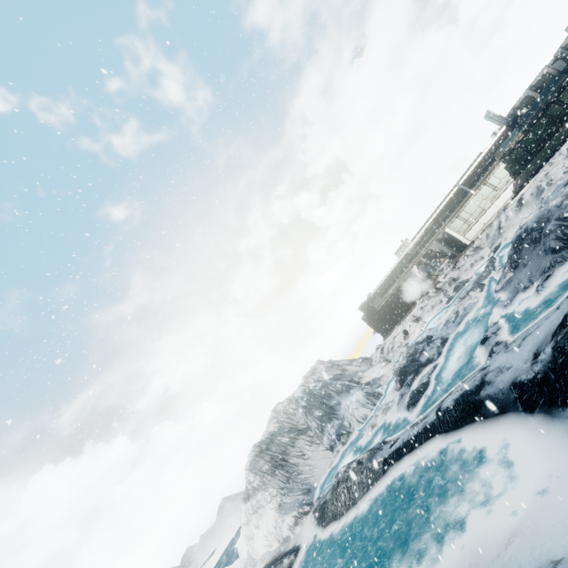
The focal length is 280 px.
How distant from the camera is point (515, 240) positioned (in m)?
15.1

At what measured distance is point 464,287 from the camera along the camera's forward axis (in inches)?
925

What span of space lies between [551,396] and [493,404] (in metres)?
2.12

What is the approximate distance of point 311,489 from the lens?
65.5 ft

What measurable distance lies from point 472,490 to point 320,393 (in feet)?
69.9

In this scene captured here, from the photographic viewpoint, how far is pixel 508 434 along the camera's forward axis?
808 centimetres

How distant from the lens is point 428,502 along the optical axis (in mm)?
9273

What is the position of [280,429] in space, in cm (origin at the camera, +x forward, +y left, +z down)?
(2800, 39, 1439)

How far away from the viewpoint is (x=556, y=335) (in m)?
8.03

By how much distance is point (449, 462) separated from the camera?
965cm

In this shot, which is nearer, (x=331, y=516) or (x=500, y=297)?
(x=331, y=516)

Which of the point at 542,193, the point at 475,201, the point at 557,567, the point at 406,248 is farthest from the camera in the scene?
the point at 406,248

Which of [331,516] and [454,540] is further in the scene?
[331,516]

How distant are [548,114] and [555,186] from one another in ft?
27.7

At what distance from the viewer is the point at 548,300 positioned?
11398mm

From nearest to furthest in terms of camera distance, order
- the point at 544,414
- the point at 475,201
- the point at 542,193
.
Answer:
the point at 544,414 < the point at 542,193 < the point at 475,201

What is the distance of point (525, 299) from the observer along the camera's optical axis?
12898 millimetres

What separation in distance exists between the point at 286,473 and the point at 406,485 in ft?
46.9

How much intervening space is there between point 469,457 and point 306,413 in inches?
767

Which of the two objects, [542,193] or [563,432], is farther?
[542,193]

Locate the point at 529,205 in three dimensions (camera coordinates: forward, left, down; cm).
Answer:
(2177, -1881, -602)

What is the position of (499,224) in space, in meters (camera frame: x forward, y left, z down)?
(23.78, -18.02, -4.94)

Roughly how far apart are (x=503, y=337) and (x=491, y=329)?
42.1 inches
